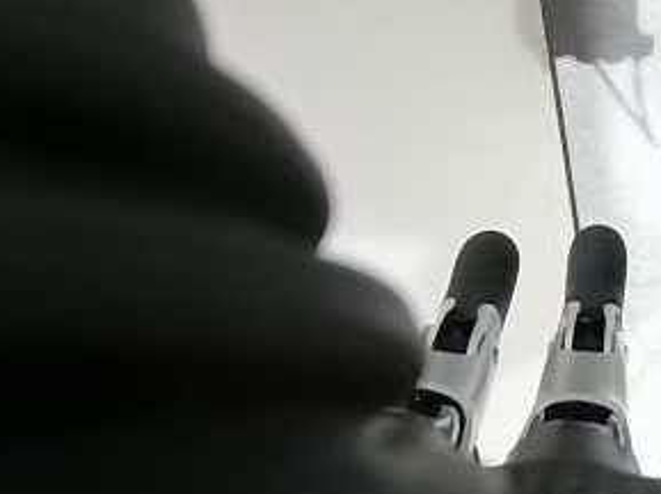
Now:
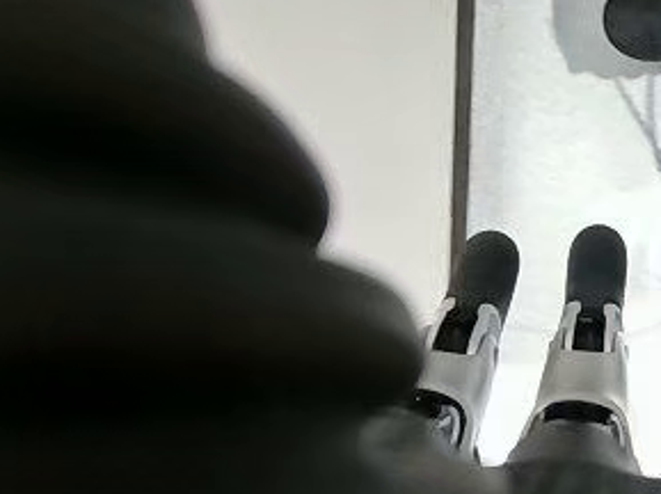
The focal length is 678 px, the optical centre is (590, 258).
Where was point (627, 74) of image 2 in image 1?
out of view
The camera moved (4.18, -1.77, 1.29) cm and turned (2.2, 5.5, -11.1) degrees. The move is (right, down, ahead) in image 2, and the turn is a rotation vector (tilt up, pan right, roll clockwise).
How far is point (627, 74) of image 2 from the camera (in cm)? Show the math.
Same point in image 1: out of view, so can't triangulate
Estimated depth: about 53.1 cm
